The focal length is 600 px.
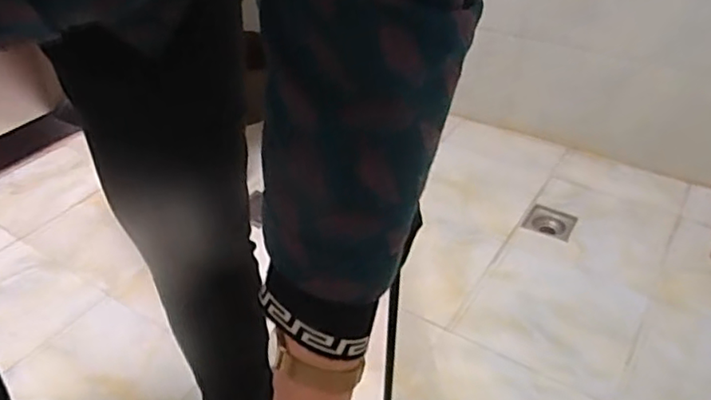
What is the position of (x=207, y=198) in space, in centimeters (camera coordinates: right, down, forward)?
(-15.0, -0.2, 60.5)

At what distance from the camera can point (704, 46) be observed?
121.3 cm

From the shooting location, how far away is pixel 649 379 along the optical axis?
915mm

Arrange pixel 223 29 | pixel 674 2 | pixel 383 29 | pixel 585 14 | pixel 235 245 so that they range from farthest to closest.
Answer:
pixel 585 14, pixel 674 2, pixel 235 245, pixel 223 29, pixel 383 29

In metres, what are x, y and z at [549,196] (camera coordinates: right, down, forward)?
(0.405, -0.009, 1.280)

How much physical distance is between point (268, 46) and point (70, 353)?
0.815 meters

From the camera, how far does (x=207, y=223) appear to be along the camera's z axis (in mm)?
617

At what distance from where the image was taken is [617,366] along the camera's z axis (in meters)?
0.940

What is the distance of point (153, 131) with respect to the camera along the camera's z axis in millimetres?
576

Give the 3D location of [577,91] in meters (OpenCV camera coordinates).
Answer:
(0.520, -0.255, 1.437)

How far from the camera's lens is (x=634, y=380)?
917 mm

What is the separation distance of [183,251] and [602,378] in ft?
2.188

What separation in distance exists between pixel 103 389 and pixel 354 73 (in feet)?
2.693

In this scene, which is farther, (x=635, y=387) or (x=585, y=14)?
(x=585, y=14)

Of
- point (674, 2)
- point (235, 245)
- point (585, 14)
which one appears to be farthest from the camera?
point (585, 14)

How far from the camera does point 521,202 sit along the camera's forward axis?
49.16 inches

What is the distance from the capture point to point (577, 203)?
1.249 metres

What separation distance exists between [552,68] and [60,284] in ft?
3.901

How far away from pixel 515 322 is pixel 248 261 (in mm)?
541

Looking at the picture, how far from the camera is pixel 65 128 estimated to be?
145.7 centimetres

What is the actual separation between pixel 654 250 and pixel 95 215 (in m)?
1.071

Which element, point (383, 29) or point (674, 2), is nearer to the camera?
point (383, 29)
